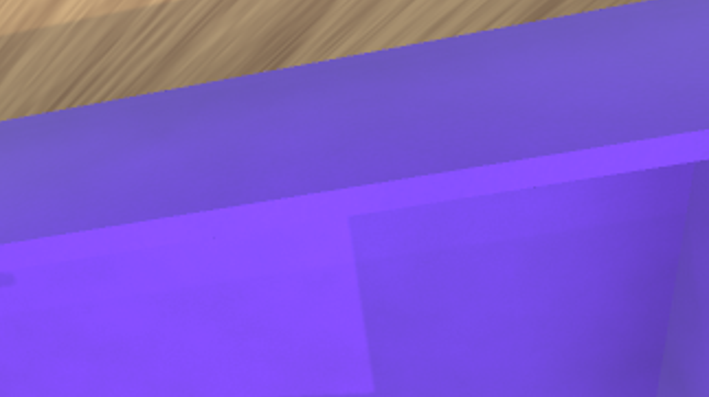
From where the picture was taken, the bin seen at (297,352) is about 18.2 cm away.
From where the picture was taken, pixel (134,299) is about 16.5 cm away.
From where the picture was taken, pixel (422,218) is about 16.2 cm away.
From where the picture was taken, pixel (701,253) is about 16.8 cm away.
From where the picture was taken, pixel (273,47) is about 13.7 cm away.
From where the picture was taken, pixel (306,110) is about 11.5 cm away.
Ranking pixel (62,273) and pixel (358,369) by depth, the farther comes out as pixel (358,369).
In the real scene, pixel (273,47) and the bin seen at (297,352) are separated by 9.4 cm, point to point.
